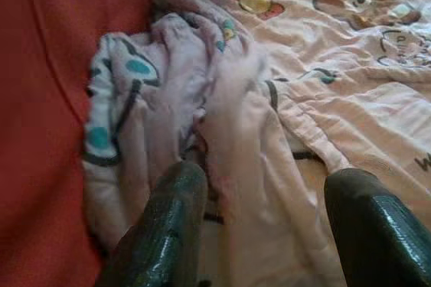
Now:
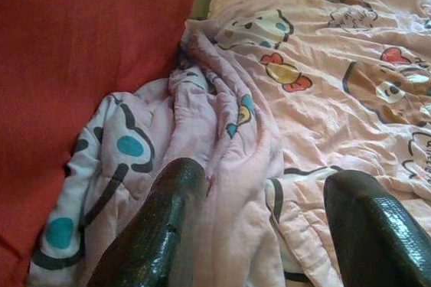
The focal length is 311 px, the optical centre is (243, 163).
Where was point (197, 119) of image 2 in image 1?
[187, 45]
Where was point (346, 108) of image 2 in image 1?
[319, 23]
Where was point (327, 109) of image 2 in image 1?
[302, 26]
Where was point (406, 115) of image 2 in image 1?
[375, 19]
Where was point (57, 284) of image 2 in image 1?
[106, 179]
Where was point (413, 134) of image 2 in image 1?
[383, 33]
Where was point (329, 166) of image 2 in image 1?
[312, 70]
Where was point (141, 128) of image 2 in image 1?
[142, 53]
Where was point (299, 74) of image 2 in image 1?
[271, 2]
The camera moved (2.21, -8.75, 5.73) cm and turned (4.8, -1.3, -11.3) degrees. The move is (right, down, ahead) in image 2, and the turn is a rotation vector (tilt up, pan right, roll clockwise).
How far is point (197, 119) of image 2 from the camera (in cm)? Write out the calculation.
Same point in image 1: (187, 45)
Lens distortion: small
Without the rotation = (187, 45) rotated by (-4.8, 1.3, 11.3) degrees = (217, 66)
Disparity in y = 66 - 119 = -53 px
Pixels from centre = 66 - 163 = -97 px
Depth = (focal length × move down - pixels from centre × move ahead) / disparity = (311 × (-8.75) - (-97) × 5.73) / (-53) = (-2721.25 - (-555.81)) / (-53) = -2165.44 / (-53) = 40.9 cm
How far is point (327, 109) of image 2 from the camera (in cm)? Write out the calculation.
Same point in image 1: (302, 26)
Lens distortion: small
Without the rotation = (302, 26) rotated by (-4.8, 1.3, 11.3) degrees = (330, 70)
Disparity in y = 70 - 109 = -39 px
Pixels from centre = 70 - 163 = -93 px
Depth = (focal length × move down - pixels from centre × move ahead) / disparity = (311 × (-8.75) - (-93) × 5.73) / (-39) = (-2721.25 - (-532.89)) / (-39) = -2188.36 / (-39) = 56.1 cm
